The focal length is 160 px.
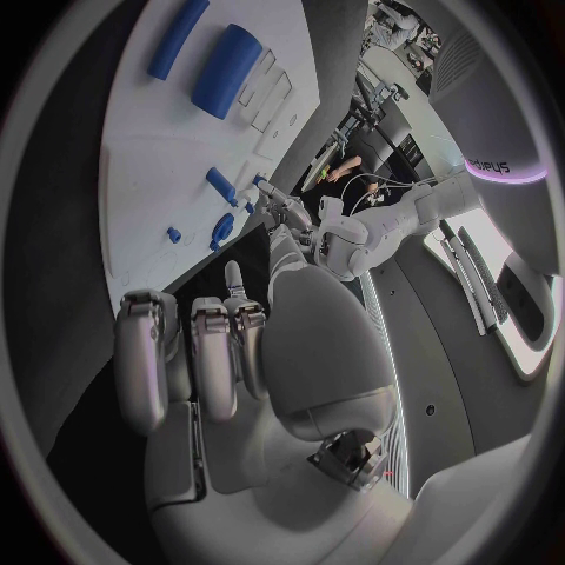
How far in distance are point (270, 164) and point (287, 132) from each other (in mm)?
71

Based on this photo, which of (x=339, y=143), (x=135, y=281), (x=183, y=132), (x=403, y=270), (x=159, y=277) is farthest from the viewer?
(x=403, y=270)

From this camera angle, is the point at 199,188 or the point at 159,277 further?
the point at 159,277

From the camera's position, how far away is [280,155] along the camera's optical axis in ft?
1.08

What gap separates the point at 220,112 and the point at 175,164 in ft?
0.19

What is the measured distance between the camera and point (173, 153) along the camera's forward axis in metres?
0.10

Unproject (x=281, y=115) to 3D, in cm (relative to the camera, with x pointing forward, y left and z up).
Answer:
(20.6, -0.7, 21.6)

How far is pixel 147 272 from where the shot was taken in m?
0.18

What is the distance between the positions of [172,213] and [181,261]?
0.13 metres

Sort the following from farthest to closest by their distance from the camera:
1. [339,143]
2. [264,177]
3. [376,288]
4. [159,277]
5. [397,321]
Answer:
[376,288]
[397,321]
[339,143]
[264,177]
[159,277]

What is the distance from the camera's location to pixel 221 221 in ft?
0.99

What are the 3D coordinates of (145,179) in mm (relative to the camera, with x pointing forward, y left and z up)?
(93, 108, 67)

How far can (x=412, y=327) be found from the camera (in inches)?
51.78

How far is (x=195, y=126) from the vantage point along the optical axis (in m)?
0.11

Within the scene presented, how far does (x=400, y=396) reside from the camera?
1056 mm

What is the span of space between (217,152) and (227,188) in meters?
0.04

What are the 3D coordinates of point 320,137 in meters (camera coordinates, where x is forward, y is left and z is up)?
(0.510, -0.168, 0.451)

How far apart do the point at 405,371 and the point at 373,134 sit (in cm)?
184.1

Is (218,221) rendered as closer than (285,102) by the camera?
No

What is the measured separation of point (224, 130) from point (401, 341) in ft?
6.43

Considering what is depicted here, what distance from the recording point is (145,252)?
0.14m

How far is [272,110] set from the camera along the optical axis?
167 millimetres
